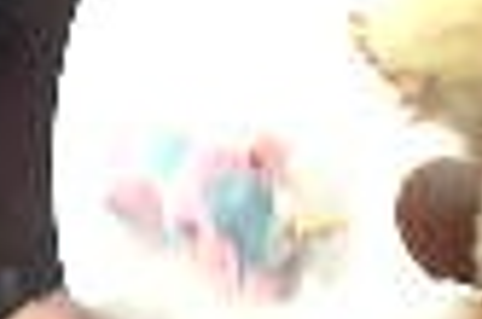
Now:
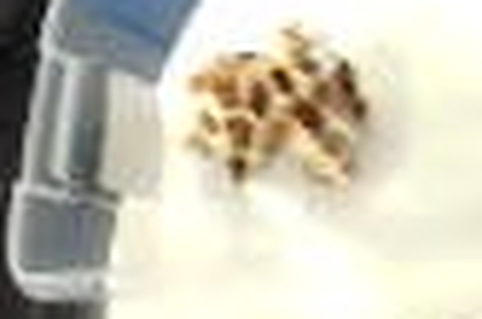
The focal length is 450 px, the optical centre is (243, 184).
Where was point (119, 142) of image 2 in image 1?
out of view
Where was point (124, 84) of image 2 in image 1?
out of view
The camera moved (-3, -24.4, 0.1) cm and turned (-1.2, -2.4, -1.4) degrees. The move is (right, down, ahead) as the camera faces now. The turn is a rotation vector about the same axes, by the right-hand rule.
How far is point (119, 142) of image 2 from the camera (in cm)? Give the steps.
In image 1: out of view, so can't triangulate
Estimated depth: about 38.6 cm
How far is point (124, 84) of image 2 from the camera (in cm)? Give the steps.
In image 1: out of view, so can't triangulate
Estimated depth: about 40.5 cm
